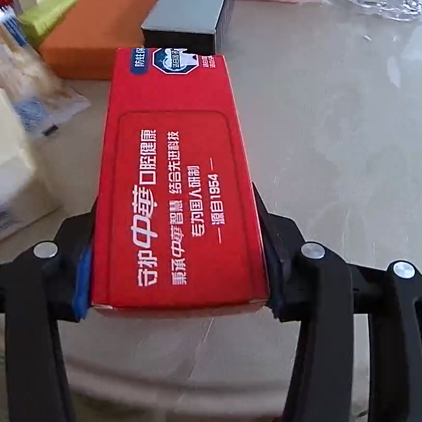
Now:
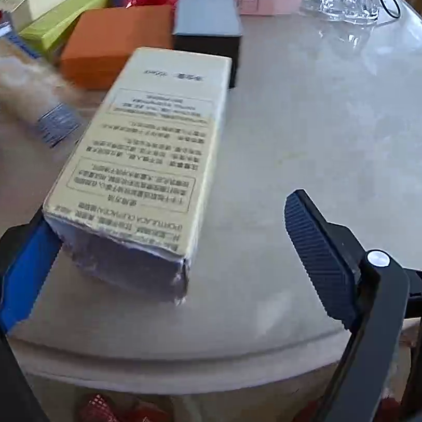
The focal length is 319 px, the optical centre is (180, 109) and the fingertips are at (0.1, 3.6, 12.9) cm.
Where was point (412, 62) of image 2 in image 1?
out of view
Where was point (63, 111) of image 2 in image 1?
[32, 103]
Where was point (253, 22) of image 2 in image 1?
[269, 10]
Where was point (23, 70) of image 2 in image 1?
[8, 58]
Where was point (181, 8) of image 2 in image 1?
out of view
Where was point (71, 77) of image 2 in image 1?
[51, 67]
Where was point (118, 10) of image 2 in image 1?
out of view
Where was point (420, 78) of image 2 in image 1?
out of view
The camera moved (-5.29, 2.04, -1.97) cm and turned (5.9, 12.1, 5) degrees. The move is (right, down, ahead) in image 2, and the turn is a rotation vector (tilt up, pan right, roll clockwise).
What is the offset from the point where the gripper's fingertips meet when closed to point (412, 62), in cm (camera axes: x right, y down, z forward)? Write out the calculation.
Match in image 1: out of view, so can't triangulate
Estimated depth ~ 22.8 cm
Right of the camera ~ 20.9 cm
Down from the camera ~ -4.2 cm
Offset = (right, down, depth) - fingertips = (20.9, -4.2, 22.8) - (0.1, 3.6, 12.9) = (20.8, -7.8, 9.9) cm
Would the fingertips close on that exact spot? no
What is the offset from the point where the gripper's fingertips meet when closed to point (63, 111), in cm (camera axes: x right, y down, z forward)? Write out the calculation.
Match in image 1: (32, 103)
Lens distortion: noticeable, but triangulation still works here
With the camera's turn undone = (32, 103) rotated by (-5.9, -12.1, -5) degrees = (-60, 155)
Shift in x = -60 - 63 = -123 px
Pixels from centre = -60 - 180 = -240 px
Depth = (focal length * move right - pixels from centre * move ahead) / shift = (319 * (-5.29) - (-240) * (-1.97)) / (-123) = (-1687.51 - 472.8) / (-123) = -2160.31 / (-123) = 17.6 cm
Right of the camera ~ -6.8 cm
Down from the camera ~ 0.2 cm
Offset = (right, down, depth) - fingertips = (-6.8, 0.2, 17.6) - (0.1, 3.6, 12.9) = (-6.9, -3.4, 4.7) cm
Would the fingertips close on that exact spot? no
